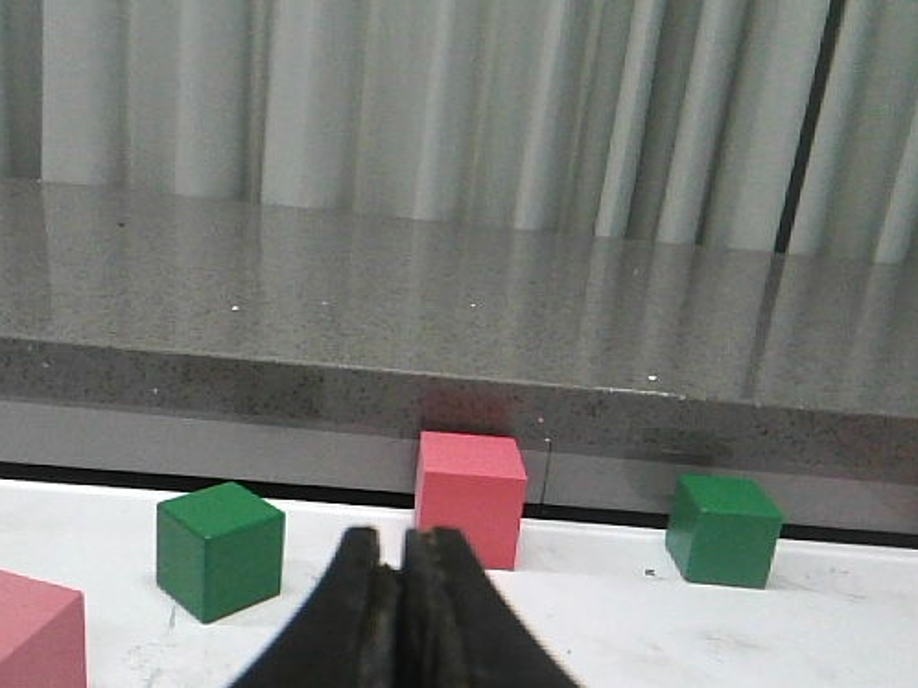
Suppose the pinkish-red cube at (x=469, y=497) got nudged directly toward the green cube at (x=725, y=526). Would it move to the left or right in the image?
right

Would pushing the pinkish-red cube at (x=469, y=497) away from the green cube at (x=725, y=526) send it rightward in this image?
no

